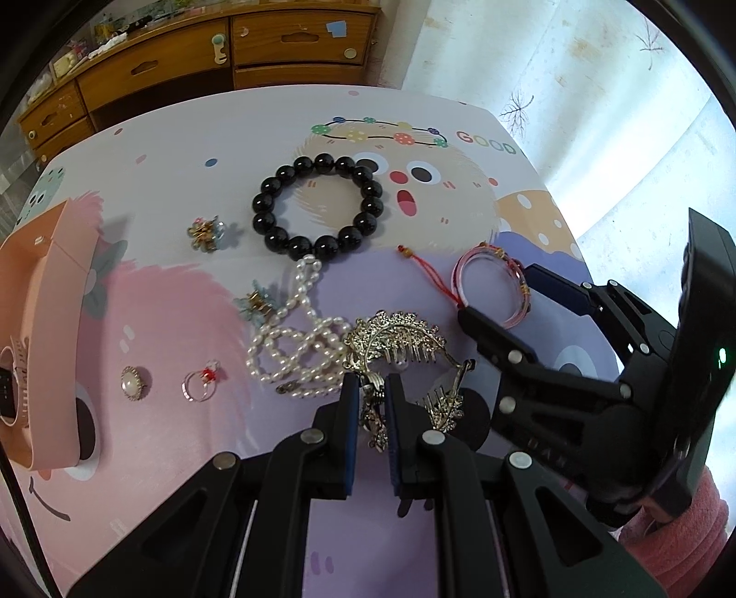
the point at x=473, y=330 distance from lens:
6.0 in
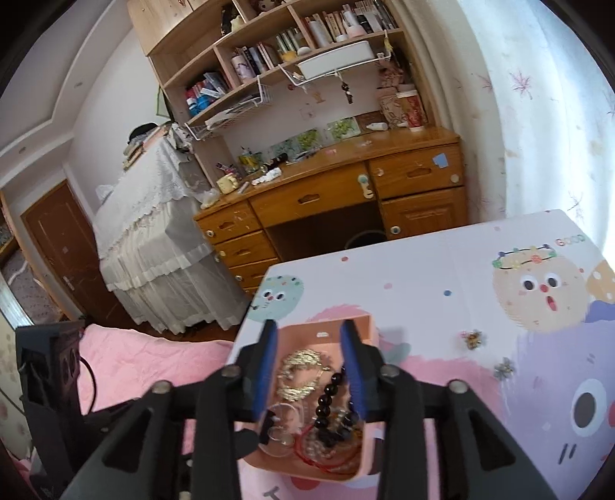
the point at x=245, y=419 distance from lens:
2.8 in
